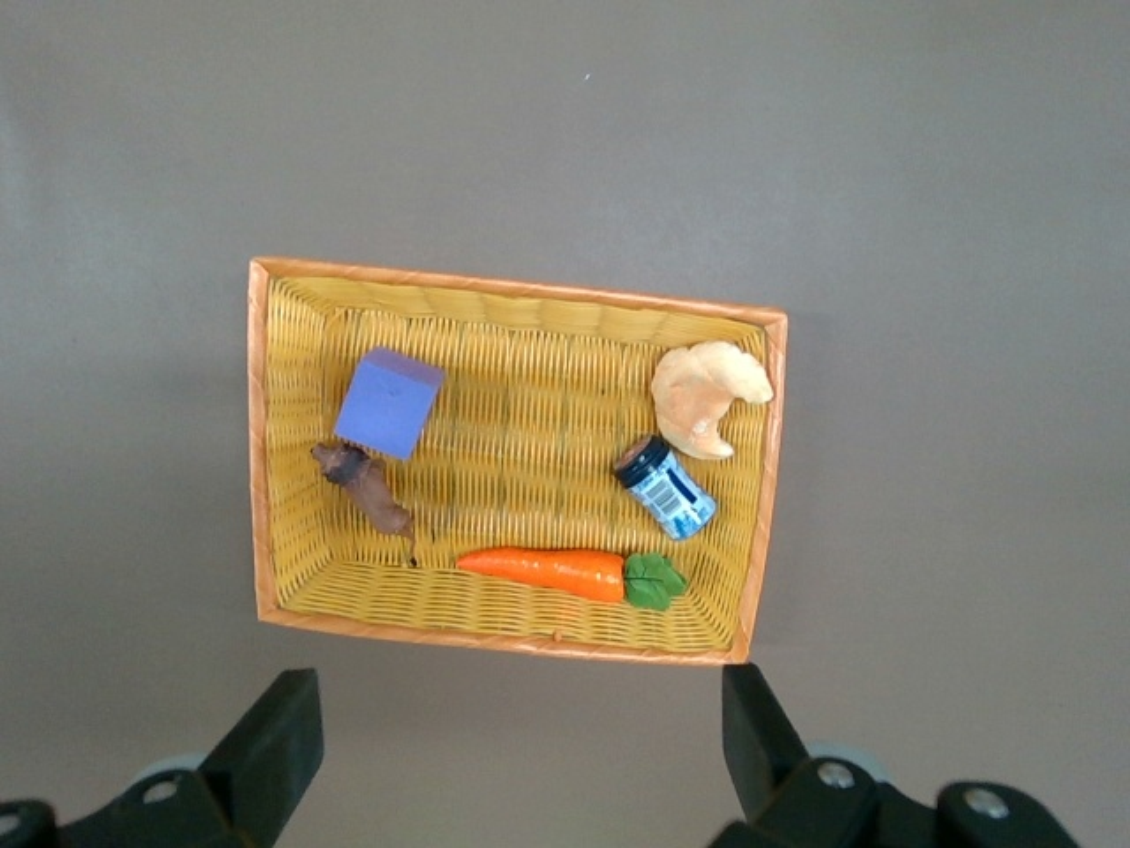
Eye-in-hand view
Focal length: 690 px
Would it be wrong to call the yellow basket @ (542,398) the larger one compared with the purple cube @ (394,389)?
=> no
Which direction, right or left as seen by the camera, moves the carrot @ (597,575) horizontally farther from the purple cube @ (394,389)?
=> right
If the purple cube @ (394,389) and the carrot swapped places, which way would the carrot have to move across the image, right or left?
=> left
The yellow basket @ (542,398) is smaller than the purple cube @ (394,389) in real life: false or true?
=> false
